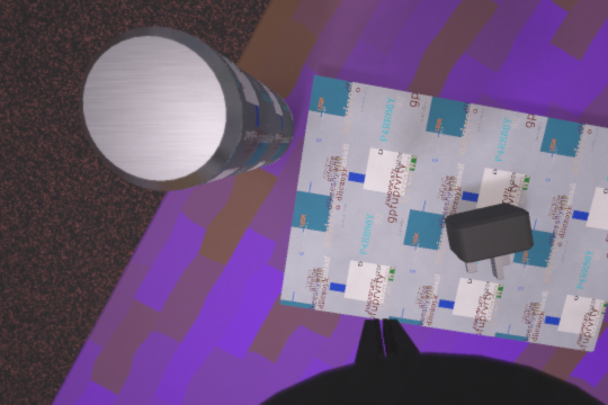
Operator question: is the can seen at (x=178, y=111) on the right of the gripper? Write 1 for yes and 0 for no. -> 0
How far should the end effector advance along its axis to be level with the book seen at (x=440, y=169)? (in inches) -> Approx. 4.3 inches.
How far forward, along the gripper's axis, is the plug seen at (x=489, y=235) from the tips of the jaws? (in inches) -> 2.9 inches or so.
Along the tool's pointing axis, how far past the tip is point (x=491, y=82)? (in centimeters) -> About 12.4 centimeters along the axis.
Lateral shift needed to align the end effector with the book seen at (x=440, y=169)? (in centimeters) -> Roughly 4.7 centimeters to the right for the book seen at (x=440, y=169).
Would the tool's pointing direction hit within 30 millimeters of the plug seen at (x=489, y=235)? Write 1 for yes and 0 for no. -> 0
